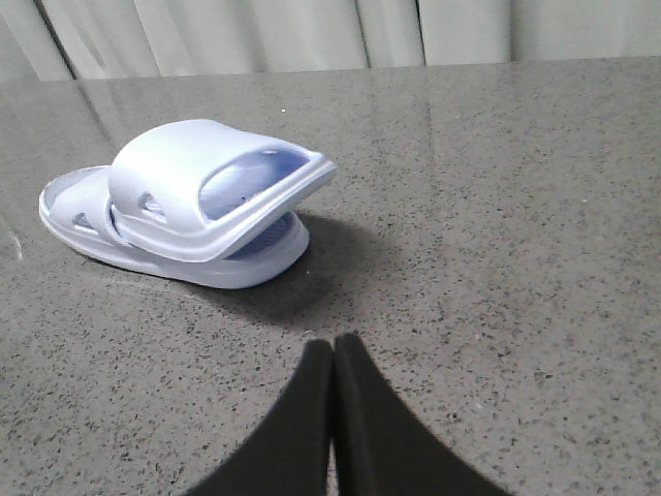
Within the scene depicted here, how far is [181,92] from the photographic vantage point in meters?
0.72

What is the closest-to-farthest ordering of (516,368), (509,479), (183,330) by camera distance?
(509,479) → (516,368) → (183,330)

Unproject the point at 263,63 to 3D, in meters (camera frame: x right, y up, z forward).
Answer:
(-0.101, 0.249, 0.728)

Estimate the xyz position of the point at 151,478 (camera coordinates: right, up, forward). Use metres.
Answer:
(-0.083, -0.110, 0.232)

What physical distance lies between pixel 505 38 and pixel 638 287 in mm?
375

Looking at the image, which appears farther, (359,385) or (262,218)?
(262,218)

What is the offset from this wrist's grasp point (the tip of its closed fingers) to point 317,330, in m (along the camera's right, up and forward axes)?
(-0.010, -0.021, 0.169)

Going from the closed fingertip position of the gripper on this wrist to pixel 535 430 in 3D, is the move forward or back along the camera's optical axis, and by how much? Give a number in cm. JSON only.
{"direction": "forward", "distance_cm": 9.5}

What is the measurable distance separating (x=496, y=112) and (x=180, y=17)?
1.617ft

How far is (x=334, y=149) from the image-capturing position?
18.52 inches

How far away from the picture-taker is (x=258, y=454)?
0.07 meters

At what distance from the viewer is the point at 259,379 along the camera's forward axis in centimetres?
26.6

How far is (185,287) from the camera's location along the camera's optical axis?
345 mm

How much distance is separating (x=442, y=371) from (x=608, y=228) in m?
0.14

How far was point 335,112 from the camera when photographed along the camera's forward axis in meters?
0.54

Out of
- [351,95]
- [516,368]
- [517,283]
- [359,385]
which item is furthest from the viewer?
[351,95]

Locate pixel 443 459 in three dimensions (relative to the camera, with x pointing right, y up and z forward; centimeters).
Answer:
(1.4, -2.9, 6.8)

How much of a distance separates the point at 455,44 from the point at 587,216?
0.33 meters

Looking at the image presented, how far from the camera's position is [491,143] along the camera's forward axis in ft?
1.37

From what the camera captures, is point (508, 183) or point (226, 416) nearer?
point (226, 416)

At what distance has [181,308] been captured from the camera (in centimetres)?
32.8

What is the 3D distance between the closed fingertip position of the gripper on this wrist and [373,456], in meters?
0.05

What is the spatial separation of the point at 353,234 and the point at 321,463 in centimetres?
28.8

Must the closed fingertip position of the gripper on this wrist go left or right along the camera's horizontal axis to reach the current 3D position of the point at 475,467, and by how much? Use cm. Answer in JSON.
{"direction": "right", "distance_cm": 5.6}

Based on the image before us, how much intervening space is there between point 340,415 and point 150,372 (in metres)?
0.23

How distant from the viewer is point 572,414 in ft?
0.70

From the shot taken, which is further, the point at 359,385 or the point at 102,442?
the point at 102,442
